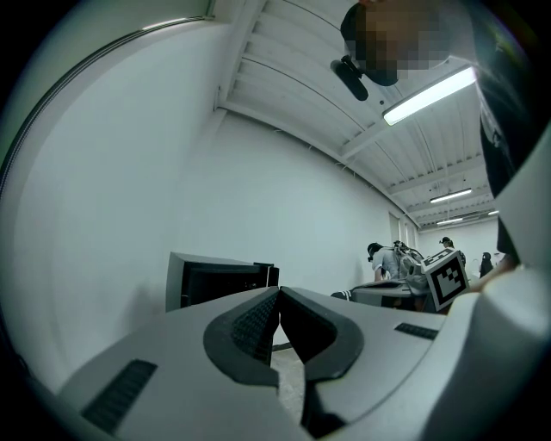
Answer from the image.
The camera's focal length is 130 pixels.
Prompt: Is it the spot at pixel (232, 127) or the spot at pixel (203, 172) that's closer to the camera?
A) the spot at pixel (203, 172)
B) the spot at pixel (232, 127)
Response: A)

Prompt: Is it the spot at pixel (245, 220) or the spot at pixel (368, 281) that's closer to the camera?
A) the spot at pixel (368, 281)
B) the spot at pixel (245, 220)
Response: B)

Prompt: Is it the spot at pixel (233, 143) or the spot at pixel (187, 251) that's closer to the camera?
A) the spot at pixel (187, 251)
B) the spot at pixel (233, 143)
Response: A)

